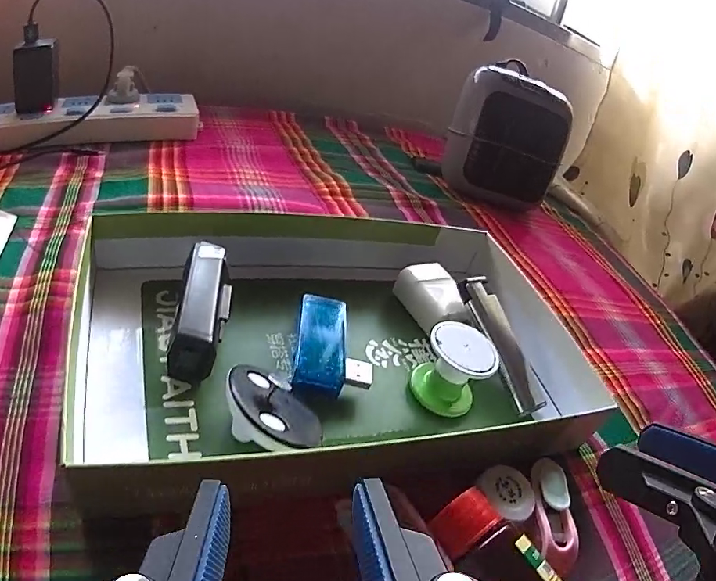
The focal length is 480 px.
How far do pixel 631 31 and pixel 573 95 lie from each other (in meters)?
0.15

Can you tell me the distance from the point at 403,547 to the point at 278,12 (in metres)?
0.58

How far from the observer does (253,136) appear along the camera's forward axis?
1.485 ft

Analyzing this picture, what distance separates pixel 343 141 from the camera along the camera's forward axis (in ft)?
1.65

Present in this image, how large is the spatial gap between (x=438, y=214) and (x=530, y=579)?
1.051ft

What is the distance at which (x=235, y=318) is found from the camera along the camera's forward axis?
0.23 meters

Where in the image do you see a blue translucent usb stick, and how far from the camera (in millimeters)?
[319,348], 211 millimeters

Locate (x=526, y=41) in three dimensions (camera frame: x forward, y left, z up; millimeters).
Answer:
(587, -244, 356)

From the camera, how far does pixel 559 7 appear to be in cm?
57.1

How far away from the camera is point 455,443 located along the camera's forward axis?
17.0 centimetres

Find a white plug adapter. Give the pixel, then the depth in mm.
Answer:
(425, 292), 262 mm

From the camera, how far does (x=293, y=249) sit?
272 mm

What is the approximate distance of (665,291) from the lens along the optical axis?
0.58 meters

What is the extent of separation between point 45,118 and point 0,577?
0.38 m

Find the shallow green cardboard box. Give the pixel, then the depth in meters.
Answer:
[561,422], 0.197 meters

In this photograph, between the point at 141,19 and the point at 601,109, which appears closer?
the point at 141,19

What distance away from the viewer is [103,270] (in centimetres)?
23.3

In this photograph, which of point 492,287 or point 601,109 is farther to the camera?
point 601,109

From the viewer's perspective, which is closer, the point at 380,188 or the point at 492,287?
the point at 492,287

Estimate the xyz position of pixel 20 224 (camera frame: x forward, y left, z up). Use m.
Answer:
(0.252, 0.210, 0.051)

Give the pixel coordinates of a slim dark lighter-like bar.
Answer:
(504, 339)
